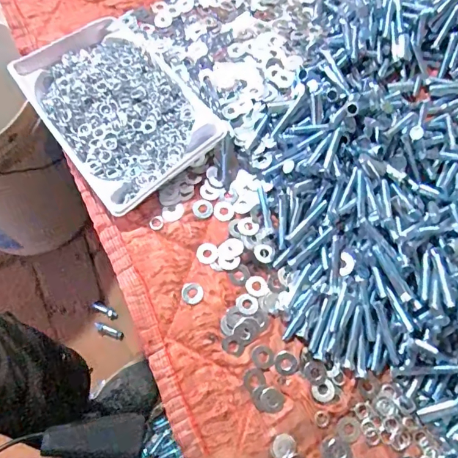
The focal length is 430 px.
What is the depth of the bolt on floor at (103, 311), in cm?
89.8
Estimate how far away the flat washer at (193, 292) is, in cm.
43.6
